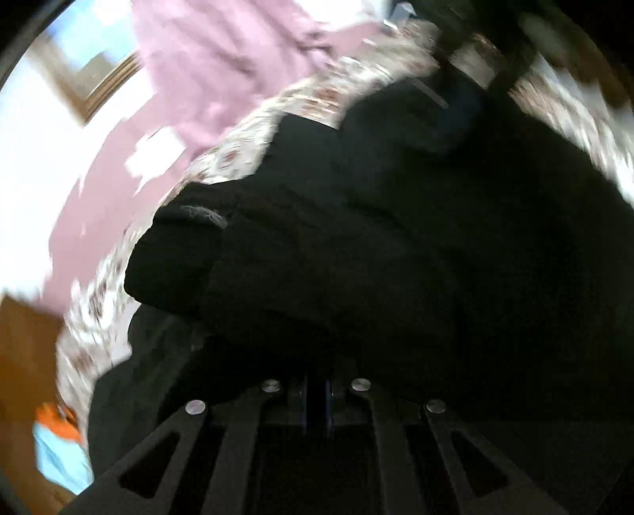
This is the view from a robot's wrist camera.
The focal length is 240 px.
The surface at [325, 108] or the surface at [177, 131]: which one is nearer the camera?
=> surface at [325, 108]
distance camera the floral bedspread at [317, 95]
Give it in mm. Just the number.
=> 512
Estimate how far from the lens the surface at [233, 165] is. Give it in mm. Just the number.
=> 493
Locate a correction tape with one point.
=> not found
